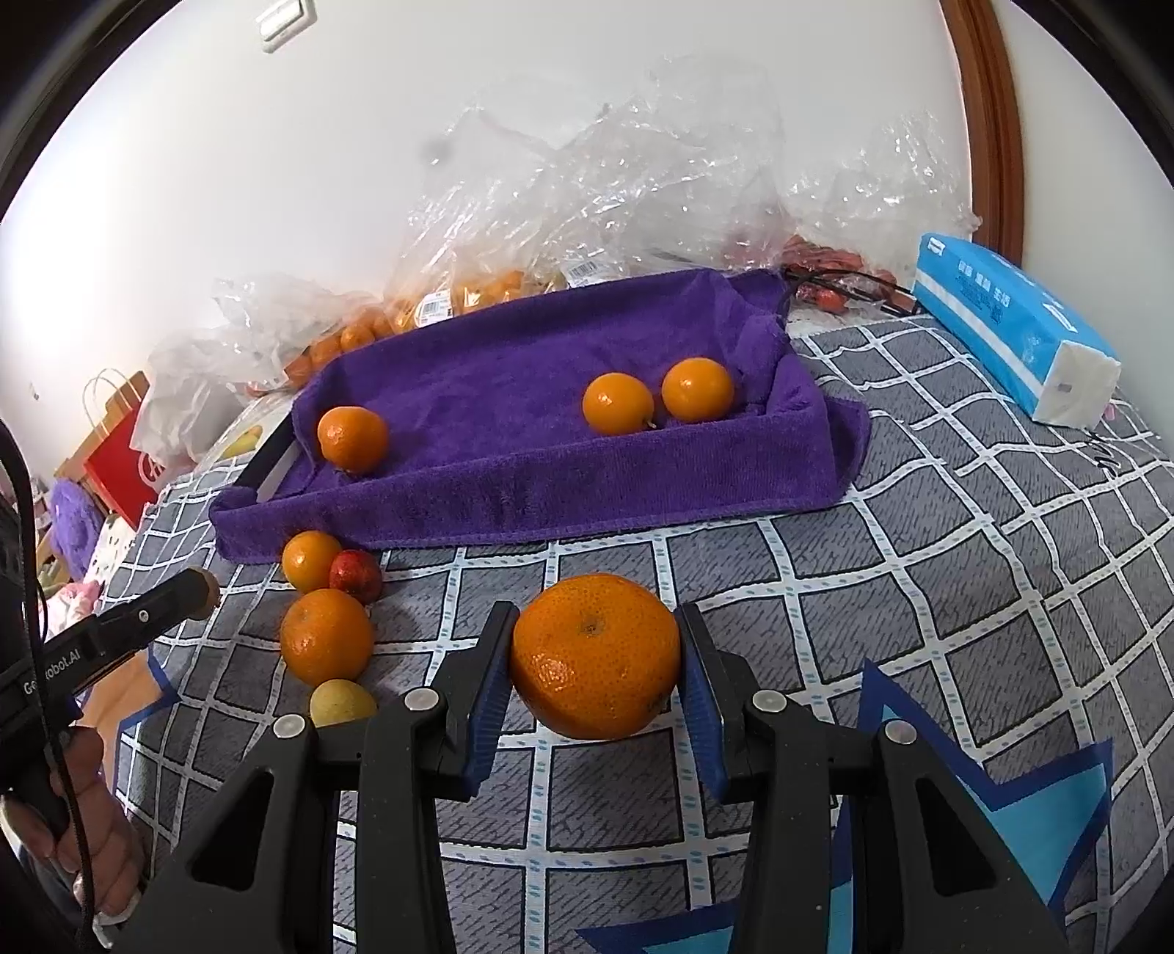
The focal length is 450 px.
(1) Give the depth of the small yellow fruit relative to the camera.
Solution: The camera is 12.7cm from the small yellow fruit.
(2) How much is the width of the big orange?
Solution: My estimate is 3.9cm.
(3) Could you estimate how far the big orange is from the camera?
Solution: 9.3cm, roughly.
